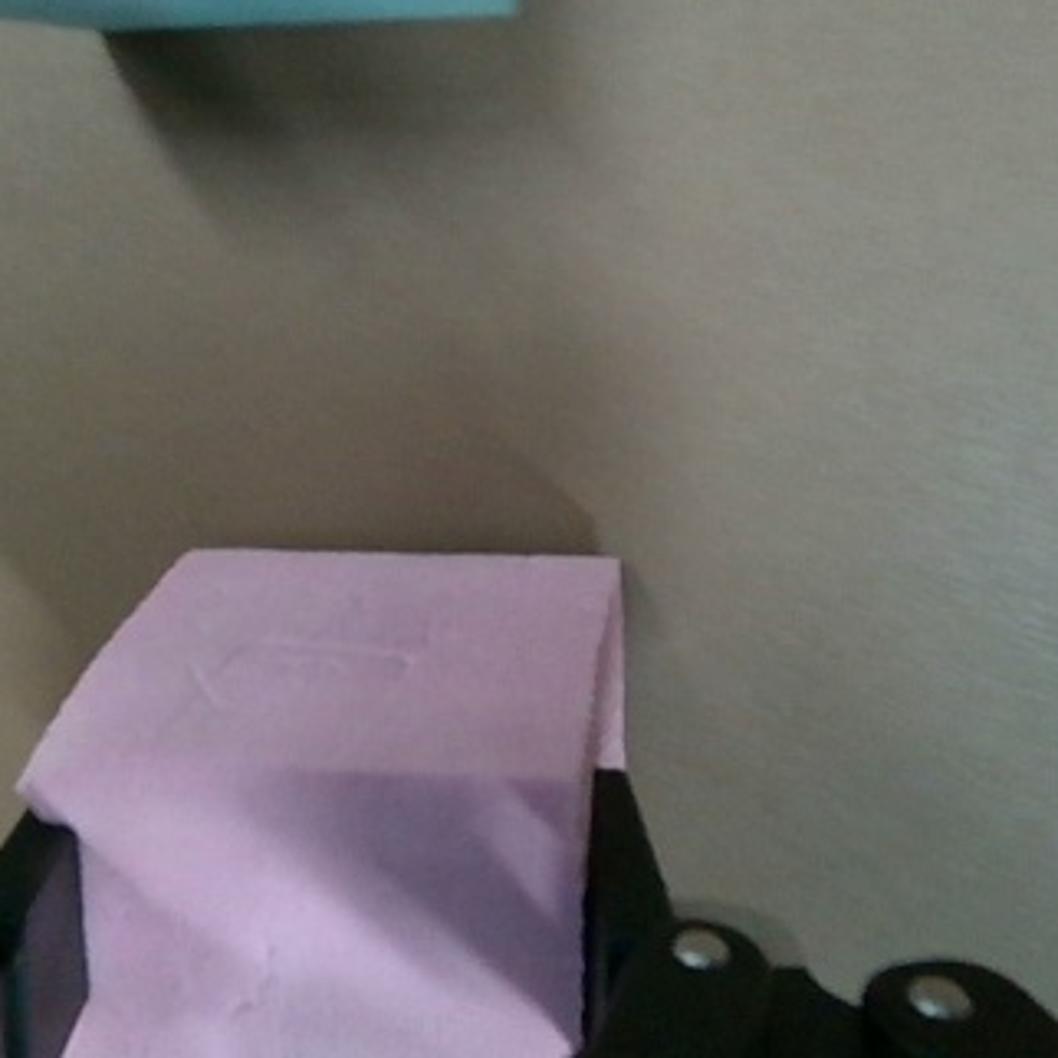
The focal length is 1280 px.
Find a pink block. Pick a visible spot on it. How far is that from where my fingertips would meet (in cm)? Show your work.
Where the fingertips would meet: pixel (341, 870), depth ≈ 16.4 cm
Pink block: pixel (320, 767), depth ≈ 12.5 cm
Forward = object depth - fingertip depth = 12.5 - 16.4 = -3.9 cm
Right of the fingertips ≈ 0.0 cm
Down from the fingertips ≈ -2.5 cm
Straight-line distance = √(forward² + right² + down²) = √((-3.9)² + 0.0² + (-2.5)²) = 4.6 cm
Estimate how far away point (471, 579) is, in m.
0.170
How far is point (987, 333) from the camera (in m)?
0.170
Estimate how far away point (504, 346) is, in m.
0.180
